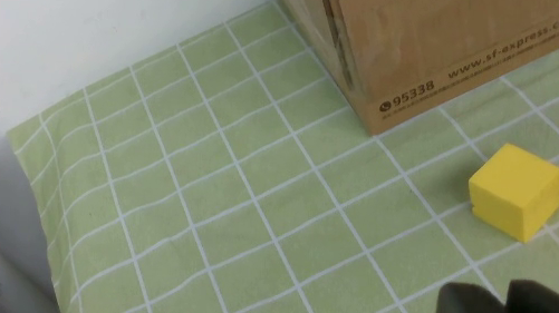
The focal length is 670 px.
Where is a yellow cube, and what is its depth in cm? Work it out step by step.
Position in the image: (514, 192)
Opposite edges: (478, 169), (554, 213)
Span in the image = √((554 − 478)² + (213 − 169)²) = 88 px
Physical span ≈ 5.1 cm
Depth = focal length × physical span / span in the image = 670 × 5.1 / 88 = 38.8 cm
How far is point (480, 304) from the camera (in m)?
0.10
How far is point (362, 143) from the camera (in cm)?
48.9
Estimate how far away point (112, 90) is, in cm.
62.9
